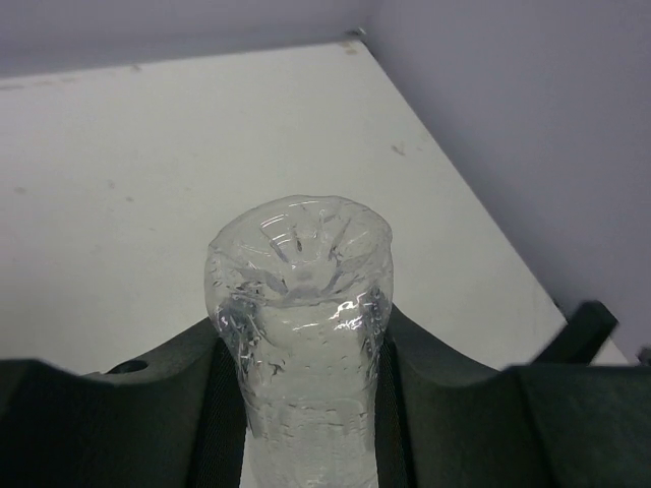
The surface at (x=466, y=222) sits 676 millimeters from the camera.
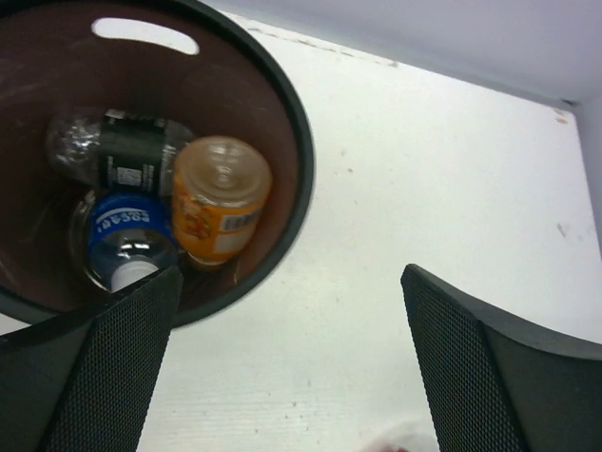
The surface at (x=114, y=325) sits 98 millimeters from the camera.
